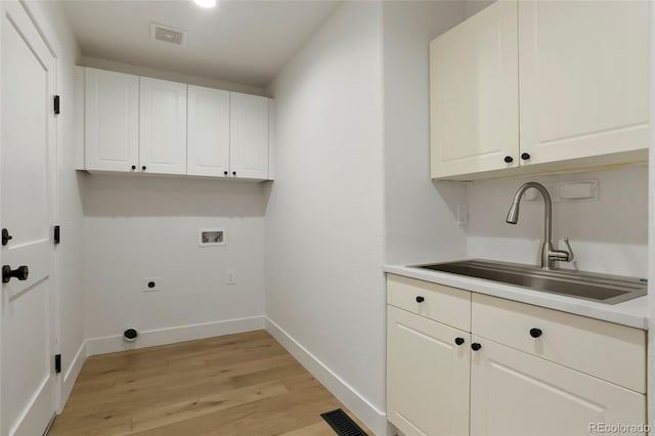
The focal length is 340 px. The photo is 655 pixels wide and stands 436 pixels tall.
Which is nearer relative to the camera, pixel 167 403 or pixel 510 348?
pixel 510 348

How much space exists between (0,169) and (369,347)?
1823 millimetres

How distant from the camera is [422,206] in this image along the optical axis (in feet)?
6.32

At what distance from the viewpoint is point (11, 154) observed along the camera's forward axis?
1404 millimetres

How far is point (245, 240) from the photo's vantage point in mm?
3455

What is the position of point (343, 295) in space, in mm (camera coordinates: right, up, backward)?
(100, -485, -2158)

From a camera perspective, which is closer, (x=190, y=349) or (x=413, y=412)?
(x=413, y=412)

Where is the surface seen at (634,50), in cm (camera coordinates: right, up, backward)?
(102, 56, -114)

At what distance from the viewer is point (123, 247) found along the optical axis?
9.80 ft

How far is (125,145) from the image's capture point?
273cm

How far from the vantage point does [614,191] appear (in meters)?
1.45

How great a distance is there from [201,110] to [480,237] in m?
2.47

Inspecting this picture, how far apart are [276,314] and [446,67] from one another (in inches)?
97.4

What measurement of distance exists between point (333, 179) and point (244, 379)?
1543 mm

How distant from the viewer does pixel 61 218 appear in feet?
6.81

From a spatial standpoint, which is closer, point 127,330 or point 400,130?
point 400,130

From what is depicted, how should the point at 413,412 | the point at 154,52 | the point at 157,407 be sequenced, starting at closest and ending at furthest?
the point at 413,412 < the point at 157,407 < the point at 154,52

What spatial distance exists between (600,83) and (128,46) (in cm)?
302

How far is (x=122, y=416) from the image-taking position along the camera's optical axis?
78.7 inches

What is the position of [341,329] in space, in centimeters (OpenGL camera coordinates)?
(9, -70, -218)

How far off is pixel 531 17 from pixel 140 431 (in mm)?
2743

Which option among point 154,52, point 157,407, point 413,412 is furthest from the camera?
point 154,52

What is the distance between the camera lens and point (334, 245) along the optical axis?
7.41 ft
